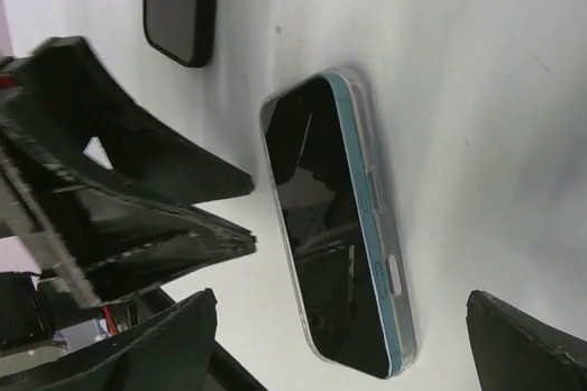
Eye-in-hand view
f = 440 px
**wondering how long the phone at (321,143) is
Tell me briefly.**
I'd guess 14.5 centimeters.

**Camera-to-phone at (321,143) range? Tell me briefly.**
Roughly 20.4 centimeters.

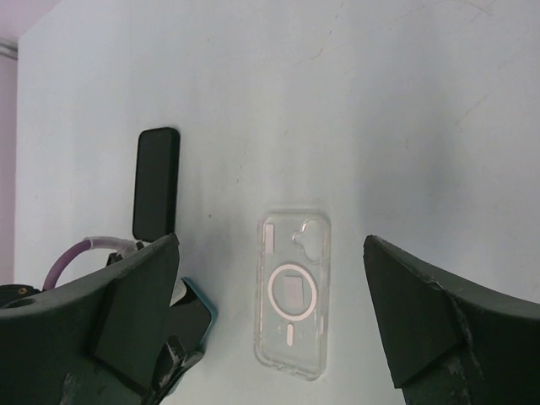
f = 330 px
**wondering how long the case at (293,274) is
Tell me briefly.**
I'd guess 15.9 centimeters.

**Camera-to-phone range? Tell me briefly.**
Roughly 42.9 centimeters.

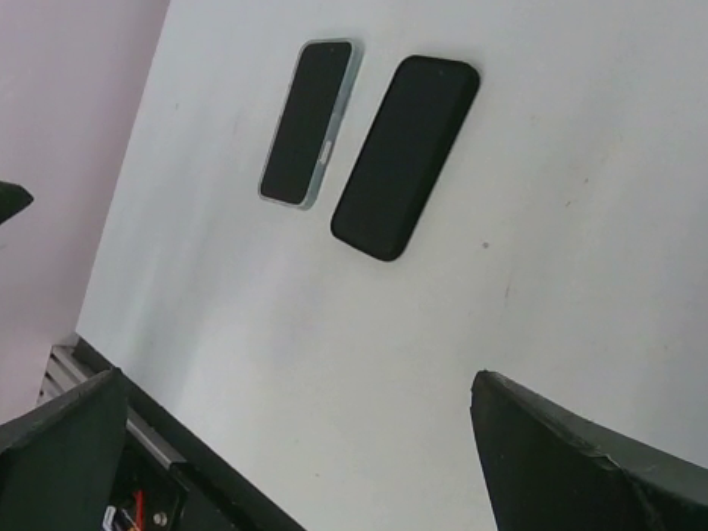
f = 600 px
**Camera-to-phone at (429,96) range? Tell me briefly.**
Roughly 42.7 centimeters.

